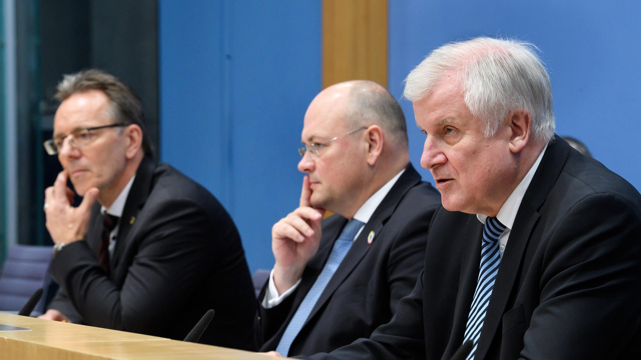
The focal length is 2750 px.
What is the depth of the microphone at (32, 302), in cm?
460.6
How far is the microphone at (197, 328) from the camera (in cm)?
419.5
